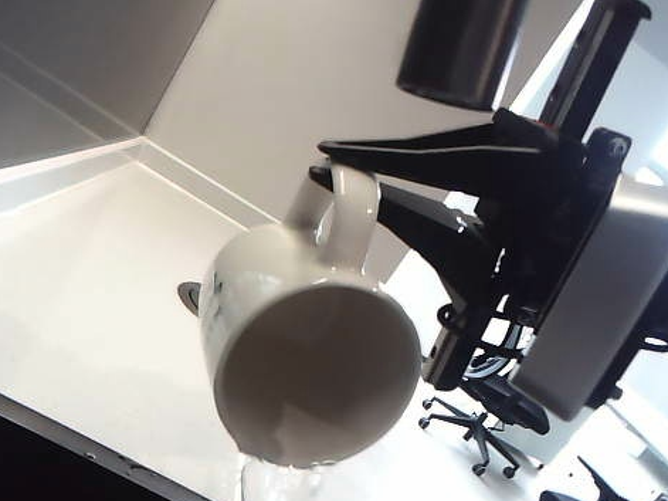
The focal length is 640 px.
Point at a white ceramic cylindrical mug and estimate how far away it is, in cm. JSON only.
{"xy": [312, 355], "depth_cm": 28.5}
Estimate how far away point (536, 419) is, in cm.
331.8
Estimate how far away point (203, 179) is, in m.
1.355
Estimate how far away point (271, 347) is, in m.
0.276
